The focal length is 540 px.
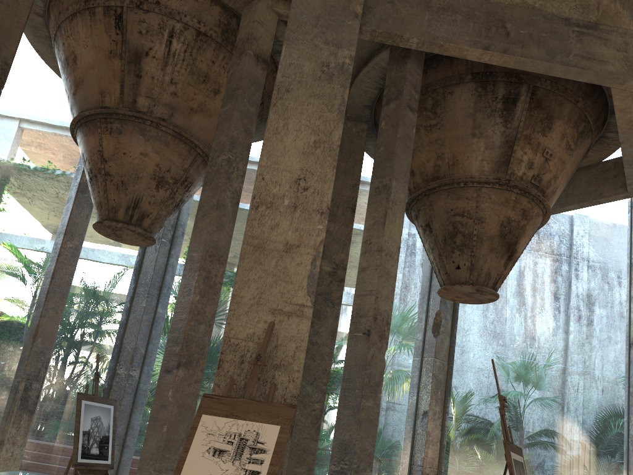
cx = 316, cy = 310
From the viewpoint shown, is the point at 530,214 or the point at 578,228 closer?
the point at 530,214

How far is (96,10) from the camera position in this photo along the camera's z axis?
6.52 meters

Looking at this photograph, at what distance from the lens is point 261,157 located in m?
4.39

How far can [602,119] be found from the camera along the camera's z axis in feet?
24.1

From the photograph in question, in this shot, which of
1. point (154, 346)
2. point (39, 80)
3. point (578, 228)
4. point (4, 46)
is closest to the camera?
point (4, 46)

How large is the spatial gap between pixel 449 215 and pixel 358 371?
2792 millimetres

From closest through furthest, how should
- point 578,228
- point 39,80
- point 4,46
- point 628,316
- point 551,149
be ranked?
point 4,46
point 551,149
point 39,80
point 628,316
point 578,228

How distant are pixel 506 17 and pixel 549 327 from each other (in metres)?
47.8

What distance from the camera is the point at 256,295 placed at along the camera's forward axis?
4111 mm

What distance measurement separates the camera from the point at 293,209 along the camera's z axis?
4.30 m

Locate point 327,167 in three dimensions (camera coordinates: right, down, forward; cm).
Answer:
(9, -116, 441)

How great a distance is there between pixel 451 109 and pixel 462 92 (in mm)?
226

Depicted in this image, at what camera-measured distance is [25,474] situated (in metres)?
5.94

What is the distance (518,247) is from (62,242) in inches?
268

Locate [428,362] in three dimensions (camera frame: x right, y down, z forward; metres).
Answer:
(2.01, 0.93, 9.78)

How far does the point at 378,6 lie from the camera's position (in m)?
5.88

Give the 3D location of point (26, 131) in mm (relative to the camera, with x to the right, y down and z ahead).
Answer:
(-21814, -13490, 40832)

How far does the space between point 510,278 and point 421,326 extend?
14.3m

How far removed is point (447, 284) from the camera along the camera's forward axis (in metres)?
7.33

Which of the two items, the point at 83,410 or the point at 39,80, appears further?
the point at 39,80

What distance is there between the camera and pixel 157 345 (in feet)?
113

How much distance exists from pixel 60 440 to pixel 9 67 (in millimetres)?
35940
